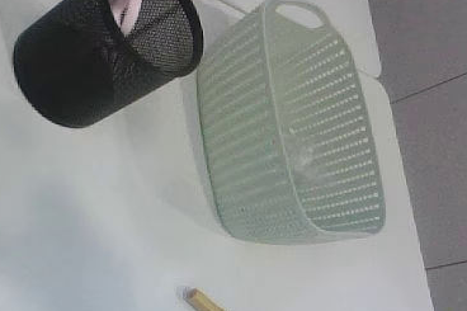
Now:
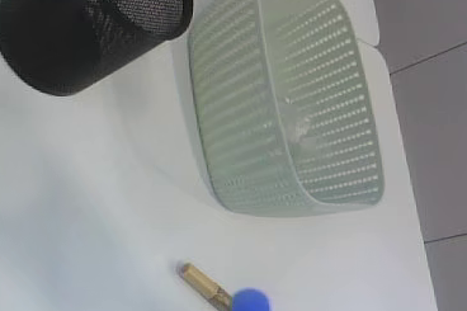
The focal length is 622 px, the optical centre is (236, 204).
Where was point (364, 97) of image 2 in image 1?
[366, 128]
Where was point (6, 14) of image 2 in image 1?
[26, 52]
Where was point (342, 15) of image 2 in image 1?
[344, 50]
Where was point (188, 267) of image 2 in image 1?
[195, 292]
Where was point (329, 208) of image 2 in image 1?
[331, 237]
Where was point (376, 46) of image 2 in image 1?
[377, 77]
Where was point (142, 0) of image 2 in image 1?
[156, 39]
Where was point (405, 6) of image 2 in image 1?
[406, 37]
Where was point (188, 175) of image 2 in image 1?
[195, 203]
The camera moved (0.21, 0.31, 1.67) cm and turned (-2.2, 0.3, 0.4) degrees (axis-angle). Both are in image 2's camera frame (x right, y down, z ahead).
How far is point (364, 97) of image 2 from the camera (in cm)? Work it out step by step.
Match in image 1: (366, 128)
Lens distortion: small
With the camera's turn undone = (366, 128) rotated by (2.2, -0.3, -0.4) degrees = (363, 103)
Shift in y = 103 - 97 = 6 px, too small to triangulate
Depth ≈ 58.8 cm
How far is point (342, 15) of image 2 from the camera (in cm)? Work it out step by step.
Match in image 1: (344, 50)
Lens distortion: small
With the camera's turn undone = (344, 50) rotated by (2.2, -0.3, -0.4) degrees = (341, 24)
Shift in y = 24 - 15 = 9 px, too small to triangulate
Depth ≈ 59.2 cm
